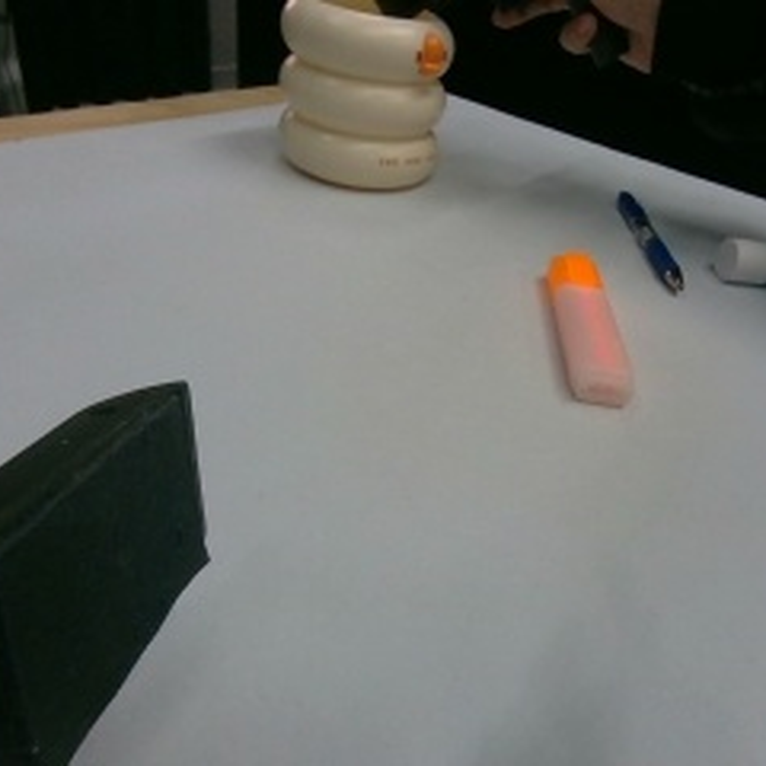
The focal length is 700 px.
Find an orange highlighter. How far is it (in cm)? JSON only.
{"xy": [585, 323], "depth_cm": 30.9}
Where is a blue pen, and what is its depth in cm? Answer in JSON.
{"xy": [633, 215], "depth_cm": 46.9}
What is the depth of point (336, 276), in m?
0.337
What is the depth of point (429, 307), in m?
0.329
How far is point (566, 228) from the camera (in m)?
0.449
